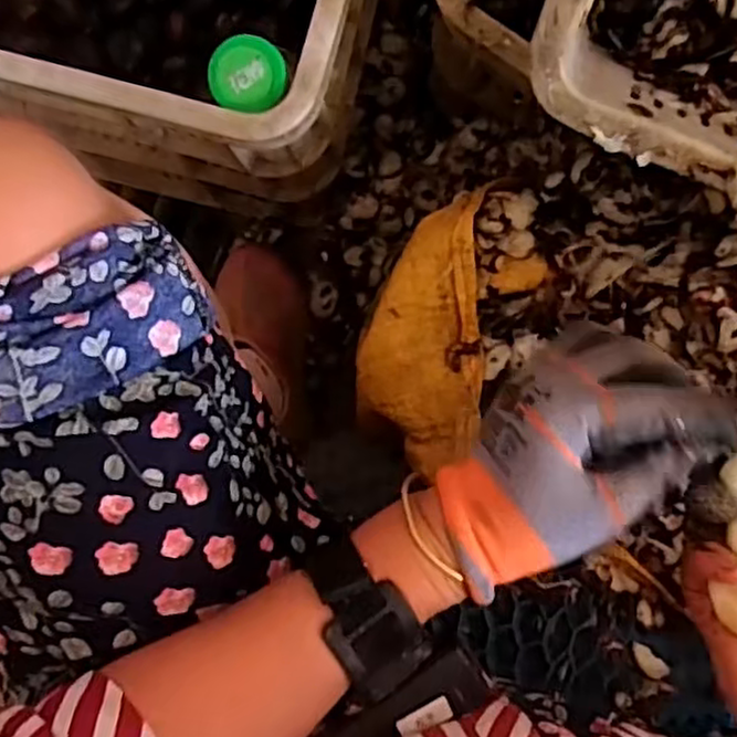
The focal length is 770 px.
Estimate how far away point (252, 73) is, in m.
0.48
